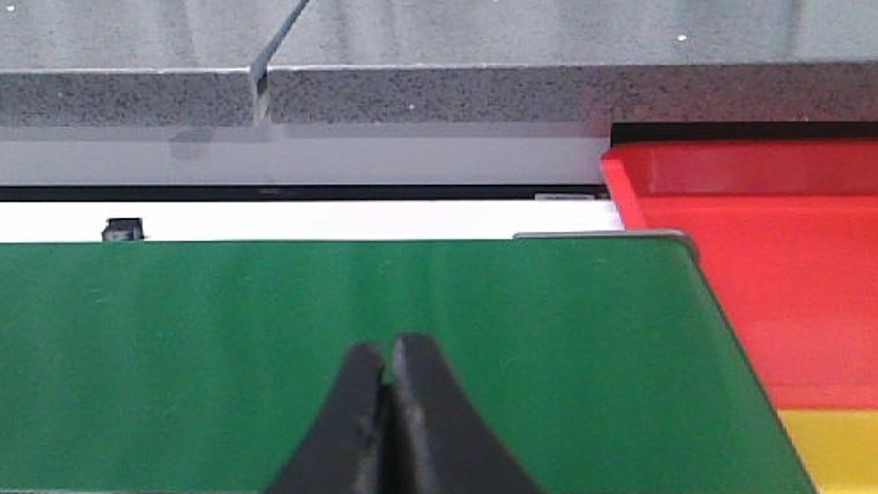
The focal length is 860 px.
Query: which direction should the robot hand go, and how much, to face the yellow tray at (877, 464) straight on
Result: 183 millimeters to the right / 150 millimeters down.
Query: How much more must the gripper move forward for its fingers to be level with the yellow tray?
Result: 175 millimeters.
